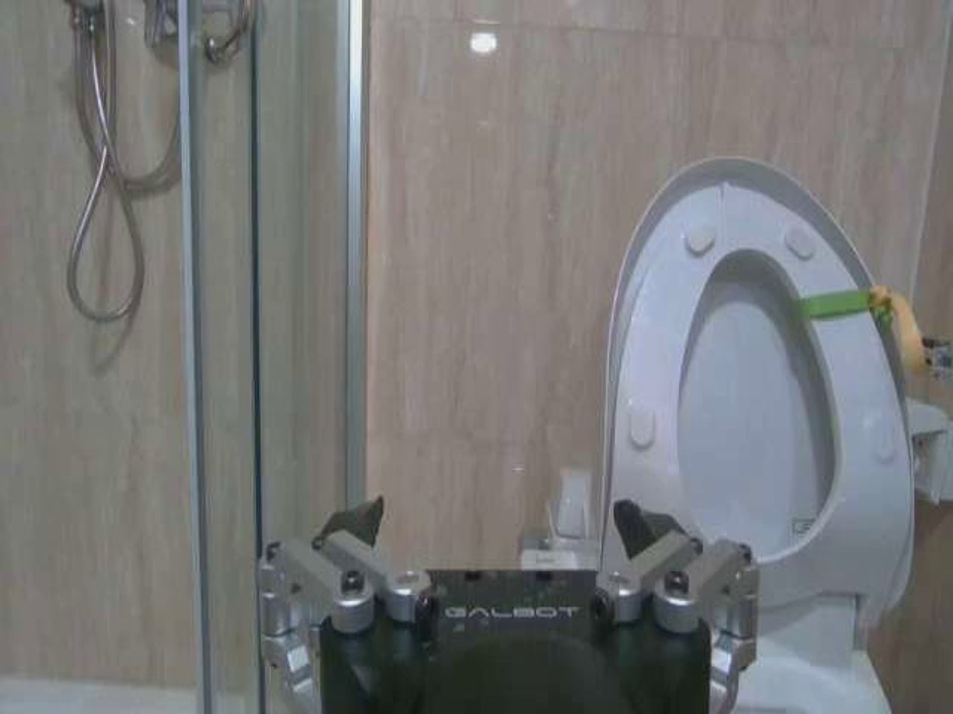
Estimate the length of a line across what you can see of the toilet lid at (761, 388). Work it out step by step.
Real size ≈ 37.4 cm
Edge pixels: (607, 383), (901, 393)
Size in the image = sqrt((901 - 607)^2 + (393 - 383)^2) = 294 px
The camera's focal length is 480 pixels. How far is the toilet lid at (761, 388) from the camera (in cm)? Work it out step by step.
Depth = focal length * real size / size in the image = 480 * 37.4 / 294 = 61.1 cm
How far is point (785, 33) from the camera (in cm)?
88.6
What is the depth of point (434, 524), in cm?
98.9
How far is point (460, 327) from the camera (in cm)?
96.5
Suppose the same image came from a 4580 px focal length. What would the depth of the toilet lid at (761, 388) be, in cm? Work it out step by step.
Depth = focal length * real size / size in the image = 4580 * 37.4 / 294 = 582.6 cm
